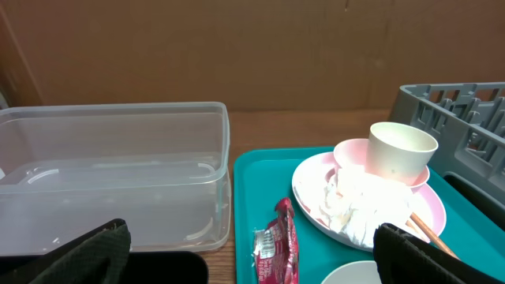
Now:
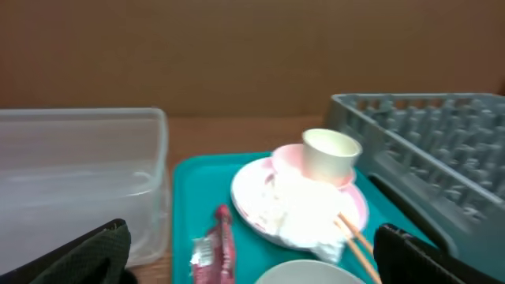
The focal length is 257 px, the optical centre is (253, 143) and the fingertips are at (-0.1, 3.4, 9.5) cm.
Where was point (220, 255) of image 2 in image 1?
[284, 248]
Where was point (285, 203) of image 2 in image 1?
[349, 200]
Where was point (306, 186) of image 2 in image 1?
[372, 183]
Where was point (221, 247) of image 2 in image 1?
[285, 240]
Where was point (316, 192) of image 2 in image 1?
[385, 190]
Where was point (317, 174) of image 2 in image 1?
[385, 171]
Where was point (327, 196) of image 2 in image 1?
[395, 195]
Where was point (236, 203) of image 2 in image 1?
[297, 197]
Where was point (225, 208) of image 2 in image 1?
[286, 202]
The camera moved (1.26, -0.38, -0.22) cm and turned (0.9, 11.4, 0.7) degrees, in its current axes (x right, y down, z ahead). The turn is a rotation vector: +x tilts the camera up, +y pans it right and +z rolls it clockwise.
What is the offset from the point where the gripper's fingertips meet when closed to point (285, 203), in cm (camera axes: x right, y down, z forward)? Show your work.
In image 1: (349, 200)
Lens distortion: small, but the point shifts too little to triangulate reliably
Depth ~ 30.4 cm
Right of the camera = (x - centre x) * depth / focal length = (285 - 253) * 30.4 / 257 = 3.8 cm
Down from the camera = (y - centre y) * depth / focal length = (203 - 143) * 30.4 / 257 = 7.1 cm
Offset = (right, down, depth) - fingertips = (3.8, 7.1, 30.4) - (-0.1, 3.4, 9.5) = (3.9, 3.7, 20.9) cm
Between the fingers? no
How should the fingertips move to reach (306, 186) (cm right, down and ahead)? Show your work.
In image 1: (372, 183)
Lens distortion: small
Corrected for the turn = (372, 183) rotated by (-0.9, -11.4, -0.7) degrees = (315, 183)
Shift in x = 315 - 306 = 9 px, too small to triangulate
Depth ~ 32.7 cm
Right of the camera = (x - centre x) * depth / focal length = (306 - 253) * 32.7 / 257 = 6.7 cm
Down from the camera = (y - centre y) * depth / focal length = (186 - 143) * 32.7 / 257 = 5.5 cm
Offset = (right, down, depth) - fingertips = (6.7, 5.5, 32.7) - (-0.1, 3.4, 9.5) = (6.8, 2.1, 23.2) cm
Between the fingers? no
